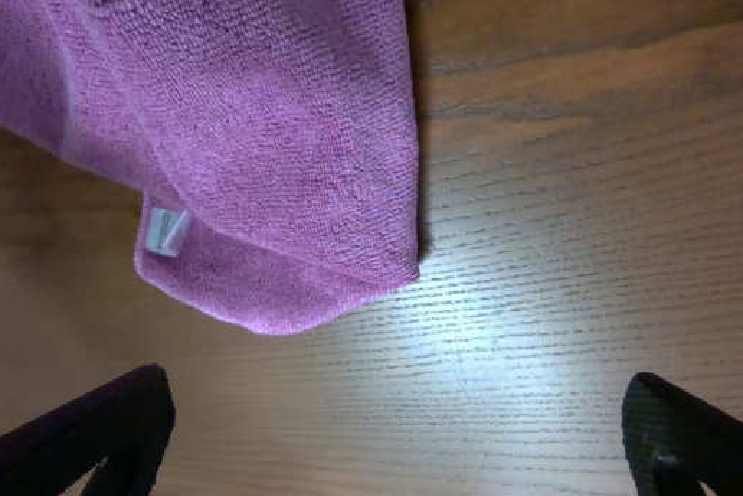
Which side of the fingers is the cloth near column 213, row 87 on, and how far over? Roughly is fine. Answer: 6 cm left
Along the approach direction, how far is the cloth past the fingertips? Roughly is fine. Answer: 9 cm
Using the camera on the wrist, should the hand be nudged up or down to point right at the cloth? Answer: up
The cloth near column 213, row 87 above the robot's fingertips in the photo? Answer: yes
